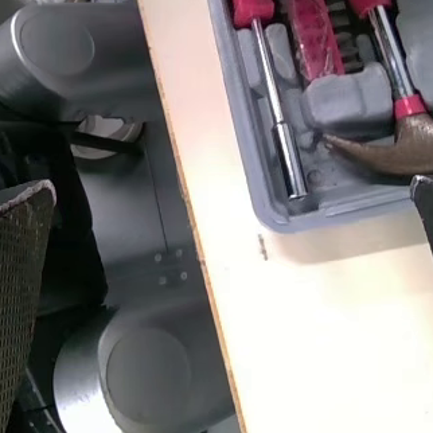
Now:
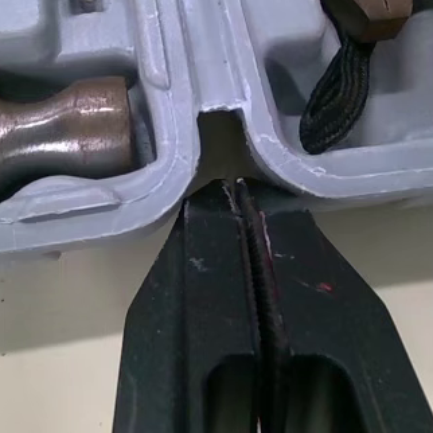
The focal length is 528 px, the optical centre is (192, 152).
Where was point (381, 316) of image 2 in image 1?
on the gripper
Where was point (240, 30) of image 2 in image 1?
out of view
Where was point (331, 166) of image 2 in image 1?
out of view
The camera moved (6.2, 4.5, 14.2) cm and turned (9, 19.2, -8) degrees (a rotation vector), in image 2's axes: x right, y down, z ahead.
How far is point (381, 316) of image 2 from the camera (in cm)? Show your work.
Same point in image 1: it moves with the camera, so can't triangulate
Depth by eye ≈ 6.2 cm
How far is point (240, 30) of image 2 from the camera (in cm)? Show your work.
Same point in image 1: out of view, so can't triangulate
Depth by eye ≈ 9.4 cm
